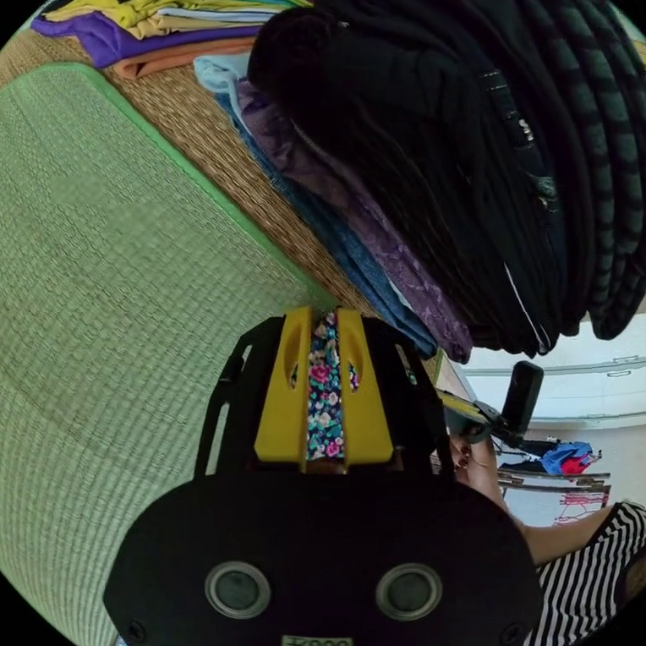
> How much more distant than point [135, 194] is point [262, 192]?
about 2.7 inches
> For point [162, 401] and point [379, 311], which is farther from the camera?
point [379, 311]
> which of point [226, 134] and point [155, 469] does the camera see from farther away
point [226, 134]
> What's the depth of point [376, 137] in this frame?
about 4.9 inches
